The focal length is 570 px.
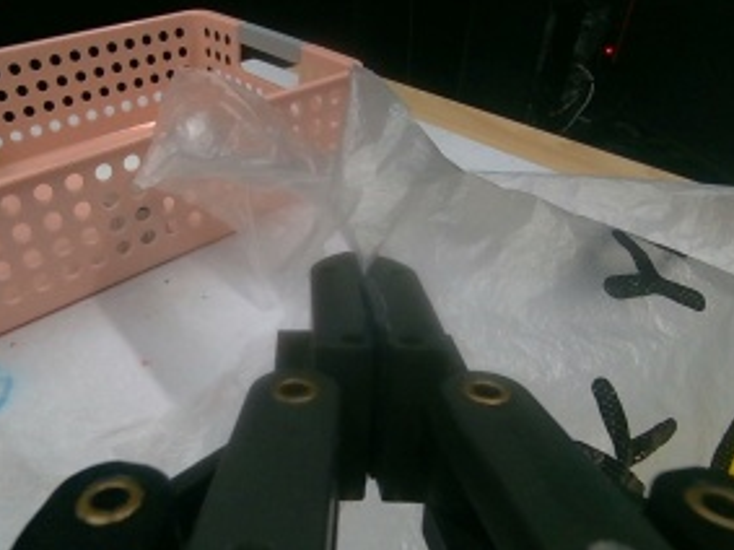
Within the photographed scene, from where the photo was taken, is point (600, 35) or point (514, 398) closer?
point (514, 398)

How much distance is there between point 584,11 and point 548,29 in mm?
195

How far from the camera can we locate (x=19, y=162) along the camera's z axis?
411 mm

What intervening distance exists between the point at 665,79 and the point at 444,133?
1.53 m

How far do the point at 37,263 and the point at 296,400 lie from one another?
24.9 cm

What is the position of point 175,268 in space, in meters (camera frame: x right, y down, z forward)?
(-0.112, -0.004, 0.318)

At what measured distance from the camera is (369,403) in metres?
0.08

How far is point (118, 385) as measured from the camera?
250 mm

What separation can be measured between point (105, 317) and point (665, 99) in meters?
1.83

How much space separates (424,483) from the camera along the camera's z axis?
0.08m

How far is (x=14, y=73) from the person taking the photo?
38.9 cm

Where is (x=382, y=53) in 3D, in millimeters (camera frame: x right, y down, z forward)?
(35, -558, 1439)

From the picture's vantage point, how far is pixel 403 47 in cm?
144.6

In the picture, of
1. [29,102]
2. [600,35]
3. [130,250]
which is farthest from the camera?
[600,35]

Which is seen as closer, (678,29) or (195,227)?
(195,227)

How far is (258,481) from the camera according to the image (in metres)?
0.06

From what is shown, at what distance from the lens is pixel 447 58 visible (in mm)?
1499

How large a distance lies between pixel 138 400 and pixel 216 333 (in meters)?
0.05

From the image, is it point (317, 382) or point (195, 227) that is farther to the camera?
point (195, 227)

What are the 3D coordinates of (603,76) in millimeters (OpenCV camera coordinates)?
(727, -616, 1835)

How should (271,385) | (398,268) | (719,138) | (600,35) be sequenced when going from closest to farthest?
(271,385), (398,268), (719,138), (600,35)

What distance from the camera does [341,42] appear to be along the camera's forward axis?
1.39m

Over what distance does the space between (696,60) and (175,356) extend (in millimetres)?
1785
